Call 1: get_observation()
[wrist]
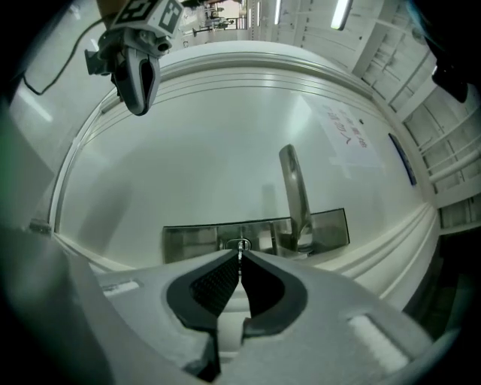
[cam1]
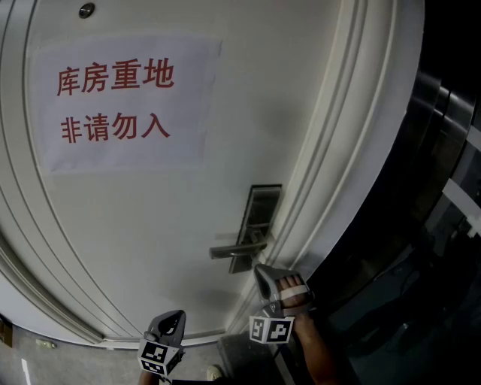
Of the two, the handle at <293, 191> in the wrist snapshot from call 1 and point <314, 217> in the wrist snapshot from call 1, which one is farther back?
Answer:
point <314, 217> in the wrist snapshot from call 1
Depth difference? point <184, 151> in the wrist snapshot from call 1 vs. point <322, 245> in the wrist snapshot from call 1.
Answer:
67 millimeters
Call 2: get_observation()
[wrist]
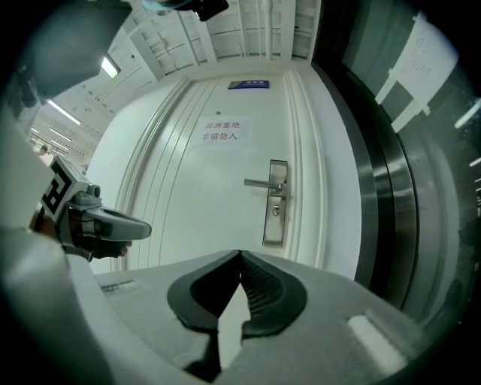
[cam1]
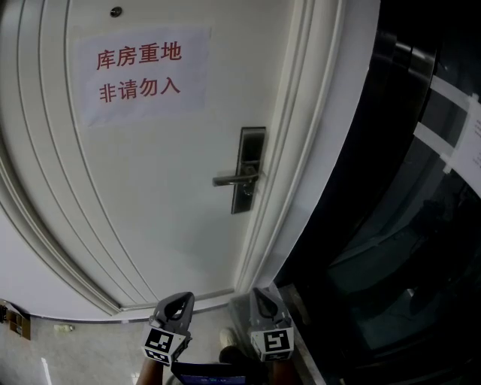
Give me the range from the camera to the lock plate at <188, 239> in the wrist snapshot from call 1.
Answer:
159 millimeters
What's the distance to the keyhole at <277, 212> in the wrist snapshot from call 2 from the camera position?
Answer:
393 millimeters
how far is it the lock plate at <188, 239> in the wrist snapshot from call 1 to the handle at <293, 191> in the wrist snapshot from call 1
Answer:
164 millimeters
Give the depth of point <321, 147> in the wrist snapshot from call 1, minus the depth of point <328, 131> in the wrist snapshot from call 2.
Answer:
-199 millimeters
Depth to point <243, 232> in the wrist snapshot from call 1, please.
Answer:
163 millimeters
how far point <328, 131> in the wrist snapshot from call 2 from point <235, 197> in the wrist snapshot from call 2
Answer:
531 millimeters
